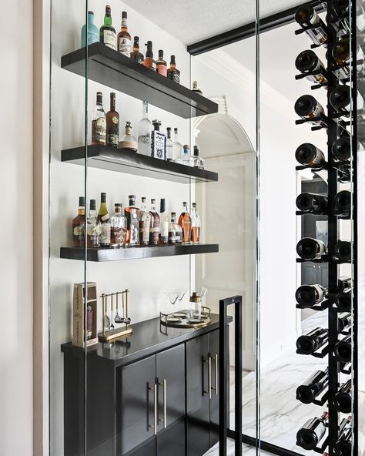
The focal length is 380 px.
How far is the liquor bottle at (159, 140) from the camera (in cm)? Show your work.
Endpoints: (157, 120), (157, 158)
Actual size ≈ 13.8 cm
Apparent size = 158 - 120 = 38 px
Depth = focal length · actual size / apparent size = 380 · 13.8 / 38 = 138.0 cm
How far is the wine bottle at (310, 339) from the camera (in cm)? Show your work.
Endpoints: (296, 350), (328, 335)
Actual size ≈ 8.9 cm
Apparent size = √((328 - 296)² + (350 - 335)²) = 35 px
Depth = focal length · actual size / apparent size = 380 · 8.9 / 35 = 96.6 cm
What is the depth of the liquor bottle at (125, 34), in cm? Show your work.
Endpoints: (124, 11), (124, 55)
Actual size ≈ 16.5 cm
Apparent size = 55 - 11 = 44 px
Depth = focal length · actual size / apparent size = 380 · 16.5 / 44 = 142.5 cm
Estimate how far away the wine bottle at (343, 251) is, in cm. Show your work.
Endpoints: (343, 240), (343, 262)
Actual size ≈ 5.1 cm
Apparent size = 262 - 240 = 22 px
Depth = focal length · actual size / apparent size = 380 · 5.1 / 22 = 88.1 cm
